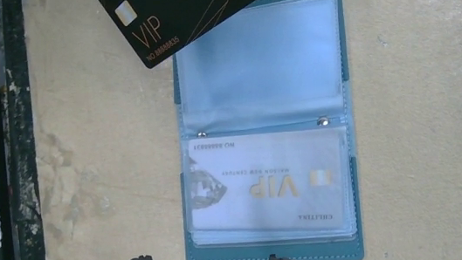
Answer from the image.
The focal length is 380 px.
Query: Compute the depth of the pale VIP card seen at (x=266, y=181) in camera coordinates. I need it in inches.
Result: 8.5 in
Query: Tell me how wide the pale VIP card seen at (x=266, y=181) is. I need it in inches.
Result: 2.2 in
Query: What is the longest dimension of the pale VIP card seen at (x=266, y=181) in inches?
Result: 3.6 in
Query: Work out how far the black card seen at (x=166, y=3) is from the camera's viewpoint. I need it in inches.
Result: 6.2 in
